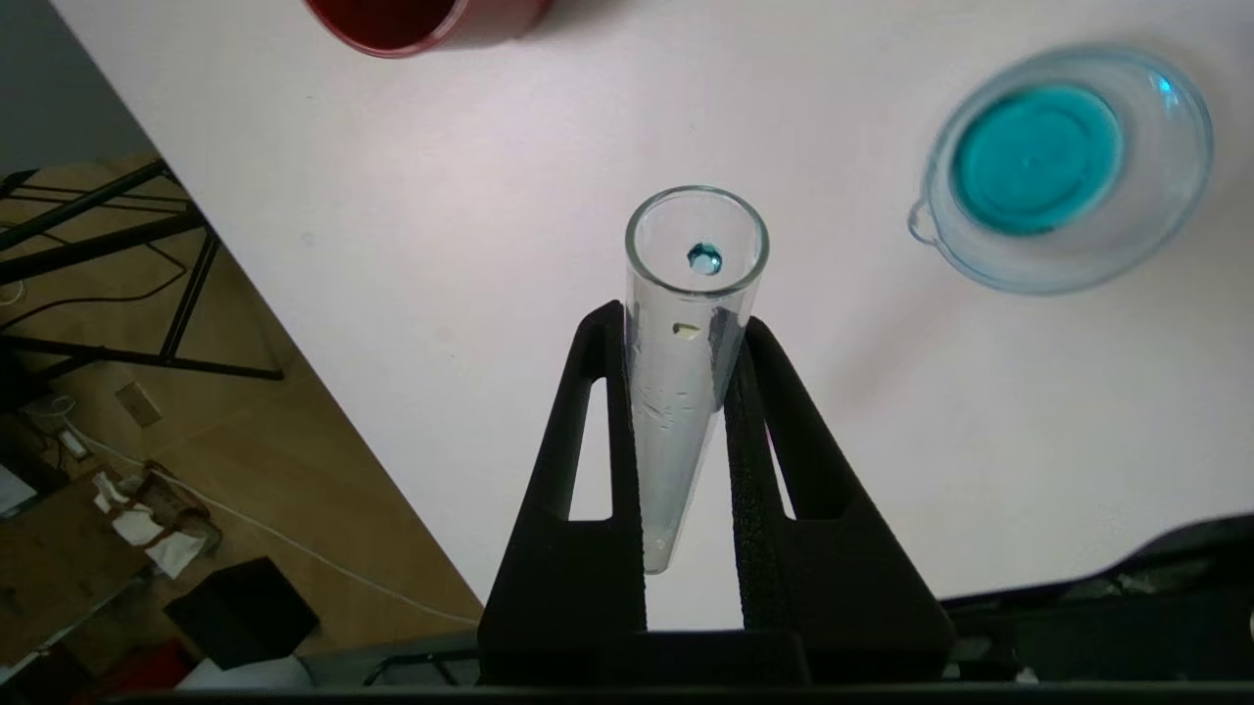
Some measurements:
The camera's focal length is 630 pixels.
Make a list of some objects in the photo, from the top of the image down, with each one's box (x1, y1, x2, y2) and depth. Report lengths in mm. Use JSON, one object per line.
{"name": "clear plastic bowl", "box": [909, 46, 1214, 295], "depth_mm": 260}
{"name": "white cloth", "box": [93, 473, 207, 579], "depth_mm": 1834}
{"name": "black box", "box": [165, 557, 318, 670], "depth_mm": 1832}

